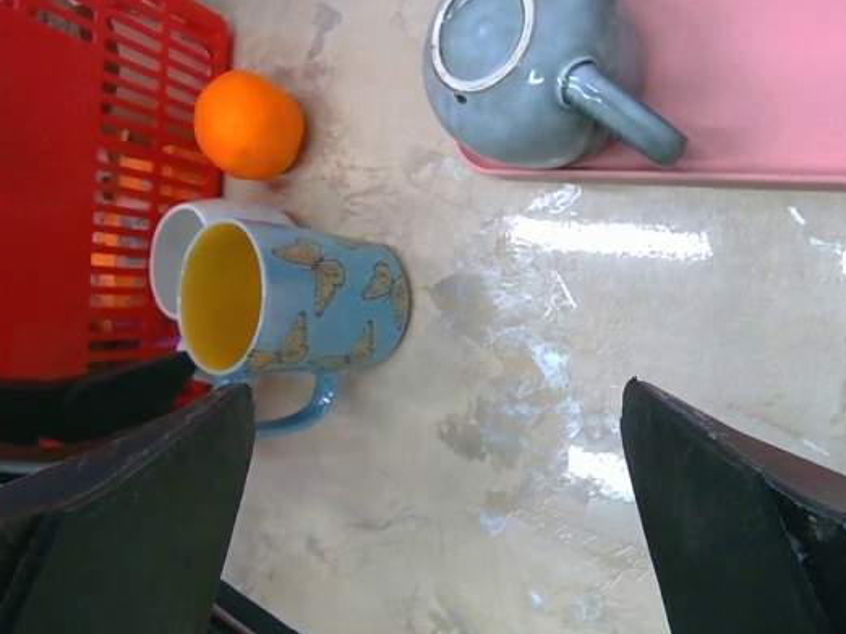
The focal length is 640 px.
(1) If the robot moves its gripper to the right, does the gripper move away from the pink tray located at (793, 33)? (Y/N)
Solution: N.
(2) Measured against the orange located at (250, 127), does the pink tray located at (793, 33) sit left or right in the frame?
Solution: Right.
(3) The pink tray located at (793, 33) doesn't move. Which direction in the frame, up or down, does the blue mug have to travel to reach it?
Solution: Up.
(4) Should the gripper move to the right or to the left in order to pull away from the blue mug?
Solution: Right.
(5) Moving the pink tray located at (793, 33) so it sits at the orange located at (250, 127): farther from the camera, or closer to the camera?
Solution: Farther.
